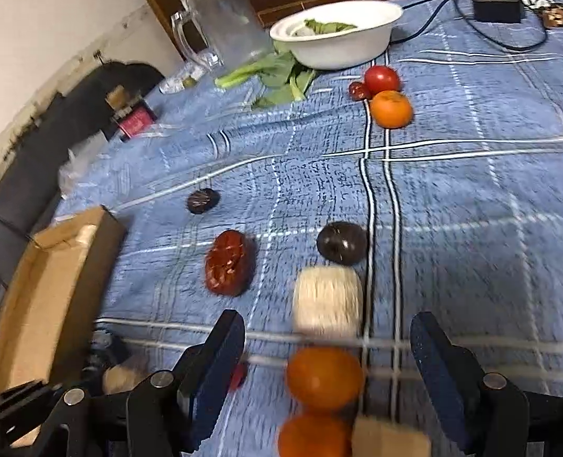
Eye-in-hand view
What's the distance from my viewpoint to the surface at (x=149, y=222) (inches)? Around 11.8 in.
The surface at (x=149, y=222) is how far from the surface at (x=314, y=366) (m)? Around 0.237 m.
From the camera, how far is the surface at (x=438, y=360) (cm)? Around 7.7 cm.
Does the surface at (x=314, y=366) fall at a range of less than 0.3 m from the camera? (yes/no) Yes.
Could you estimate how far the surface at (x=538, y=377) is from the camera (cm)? Around 9.5 cm.
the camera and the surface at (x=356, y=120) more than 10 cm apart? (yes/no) Yes.
